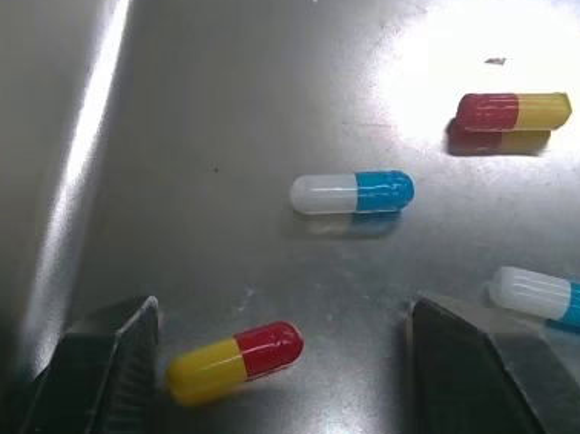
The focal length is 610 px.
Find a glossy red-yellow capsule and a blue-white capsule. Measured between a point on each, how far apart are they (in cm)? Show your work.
Glossy red-yellow capsule: at (209, 373), depth ≈ 9.4 cm
Blue-white capsule: at (574, 304), depth ≈ 9.8 cm
Offset in the image plane ≈ 6.1 cm
Depth offset = 9.8 - 9.4 = 0.4 cm
Distance = √(offset in the image plane² + depth offset²) = √(6.1² + 0.4²) = 6.1 cm
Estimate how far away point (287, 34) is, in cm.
12.6
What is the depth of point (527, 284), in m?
0.101
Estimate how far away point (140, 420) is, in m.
0.091
